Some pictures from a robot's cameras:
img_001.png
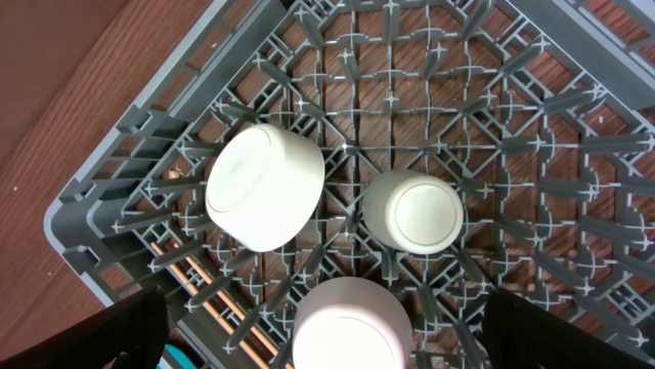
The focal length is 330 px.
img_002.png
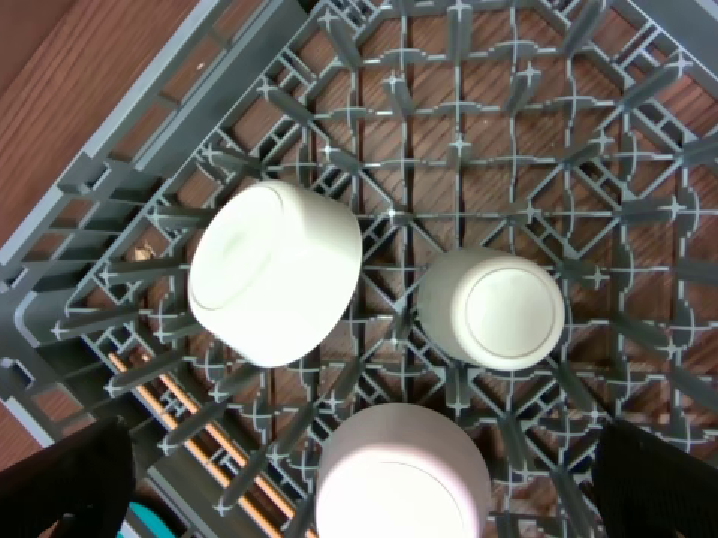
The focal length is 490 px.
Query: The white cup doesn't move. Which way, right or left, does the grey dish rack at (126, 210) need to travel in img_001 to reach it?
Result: right
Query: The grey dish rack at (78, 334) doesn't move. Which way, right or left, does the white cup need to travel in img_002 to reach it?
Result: left
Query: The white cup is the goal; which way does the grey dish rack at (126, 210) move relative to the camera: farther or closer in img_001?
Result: closer
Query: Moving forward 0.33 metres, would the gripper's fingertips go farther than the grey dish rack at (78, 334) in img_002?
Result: yes
